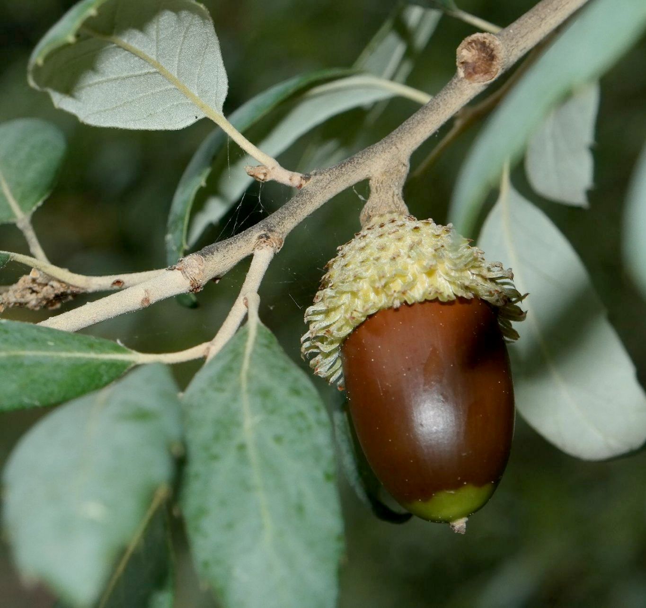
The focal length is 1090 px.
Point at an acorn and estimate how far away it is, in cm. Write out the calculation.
Pixel: (420, 361)
Edges: (386, 216), (461, 529)
Size in the image = √((461 − 386)² + (529 − 216)²) = 322 px
Physical size ≈ 3.5 cm
Distance from the camera = focal length × physical size / size in the image = 1090 × 3.5 / 322 = 11.8 cm
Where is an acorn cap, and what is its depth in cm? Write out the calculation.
Pixel: (400, 281)
Edges: (305, 313), (499, 262)
Size in the image = √((499 − 305)² + (313 − 262)²) = 201 px
Physical size ≈ 2.3 cm
Distance from the camera = focal length × physical size / size in the image = 1090 × 2.3 / 201 = 12.5 cm
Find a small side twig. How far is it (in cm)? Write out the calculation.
Pixel: (243, 297)
Edges: (207, 361), (270, 243)
Size in the image = √((270 − 207)² + (361 − 243)²) = 134 px
Physical size ≈ 1.4 cm
Distance from the camera = focal length × physical size / size in the image = 1090 × 1.4 / 134 = 11.4 cm
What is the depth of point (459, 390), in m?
0.113
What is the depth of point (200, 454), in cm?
9.4
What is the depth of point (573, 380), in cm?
14.2
